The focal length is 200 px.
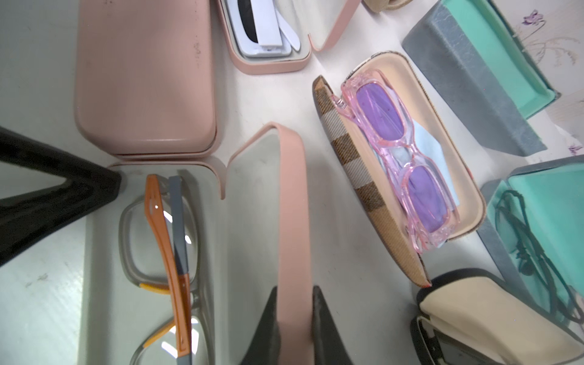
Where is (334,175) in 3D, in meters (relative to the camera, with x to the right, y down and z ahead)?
(0.037, -0.005, 0.179)

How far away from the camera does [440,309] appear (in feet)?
0.55

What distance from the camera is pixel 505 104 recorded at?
19.1 centimetres

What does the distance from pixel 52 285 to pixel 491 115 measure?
352 millimetres

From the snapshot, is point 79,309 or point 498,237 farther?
point 498,237

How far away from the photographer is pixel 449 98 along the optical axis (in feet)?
0.75

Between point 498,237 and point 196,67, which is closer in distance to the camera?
point 196,67

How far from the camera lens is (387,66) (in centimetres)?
17.4

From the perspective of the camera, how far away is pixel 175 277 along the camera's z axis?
114 millimetres

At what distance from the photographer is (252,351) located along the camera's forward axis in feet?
0.20

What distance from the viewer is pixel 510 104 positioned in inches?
7.56

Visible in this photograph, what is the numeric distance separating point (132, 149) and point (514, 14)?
0.55 m

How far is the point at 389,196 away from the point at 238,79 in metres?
0.15

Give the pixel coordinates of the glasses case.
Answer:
[101, 268]

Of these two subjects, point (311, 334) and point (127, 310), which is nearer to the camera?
point (311, 334)

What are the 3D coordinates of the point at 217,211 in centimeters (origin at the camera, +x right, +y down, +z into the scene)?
(-5.2, 1.9, 14.3)

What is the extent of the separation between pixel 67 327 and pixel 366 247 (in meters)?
0.20

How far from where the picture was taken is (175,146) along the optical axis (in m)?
0.12
